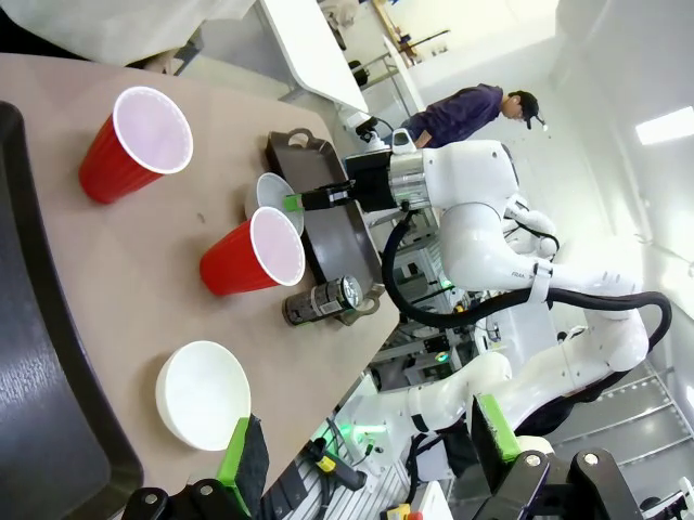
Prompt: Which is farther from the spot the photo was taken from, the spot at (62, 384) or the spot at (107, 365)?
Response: spot at (107, 365)

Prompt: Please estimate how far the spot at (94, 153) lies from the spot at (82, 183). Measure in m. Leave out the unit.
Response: 0.051

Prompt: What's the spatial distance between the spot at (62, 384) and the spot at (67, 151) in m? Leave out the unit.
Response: 0.251

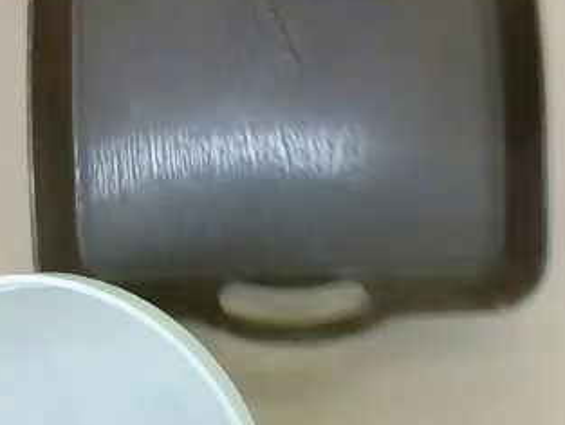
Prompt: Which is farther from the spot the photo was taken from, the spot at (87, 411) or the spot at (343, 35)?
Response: spot at (343, 35)

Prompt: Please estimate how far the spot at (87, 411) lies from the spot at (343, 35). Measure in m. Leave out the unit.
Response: 0.275

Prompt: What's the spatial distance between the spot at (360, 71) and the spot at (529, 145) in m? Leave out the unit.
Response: 0.107

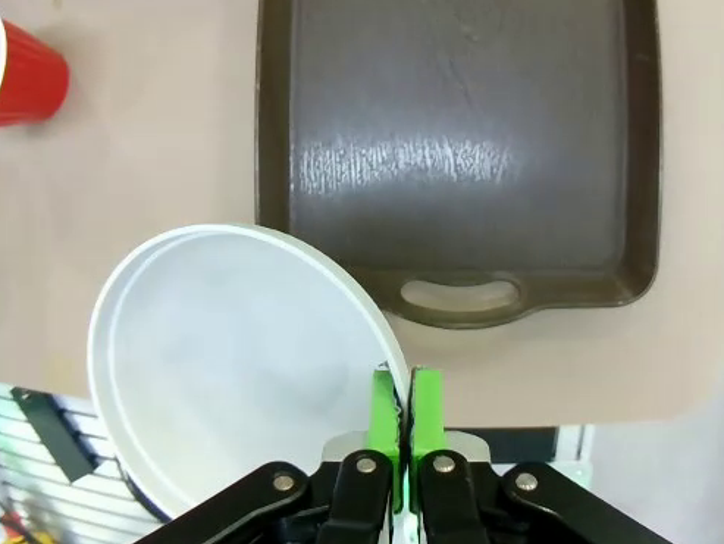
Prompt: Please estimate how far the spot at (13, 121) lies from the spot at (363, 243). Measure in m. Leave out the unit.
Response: 0.294

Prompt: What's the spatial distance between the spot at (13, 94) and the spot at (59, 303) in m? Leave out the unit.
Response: 0.188

